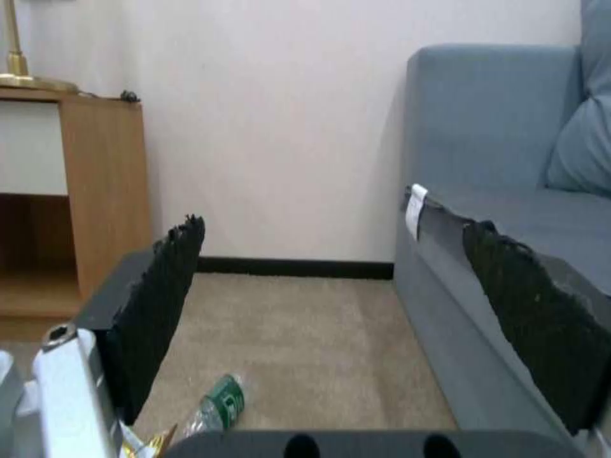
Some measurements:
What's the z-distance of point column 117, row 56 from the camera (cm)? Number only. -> 99.9
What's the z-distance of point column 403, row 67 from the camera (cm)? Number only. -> 99.4
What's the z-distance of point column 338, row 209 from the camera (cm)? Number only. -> 108.7
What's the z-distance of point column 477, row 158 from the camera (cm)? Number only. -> 85.5
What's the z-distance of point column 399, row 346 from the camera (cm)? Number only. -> 80.0
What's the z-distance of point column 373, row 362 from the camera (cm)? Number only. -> 74.4
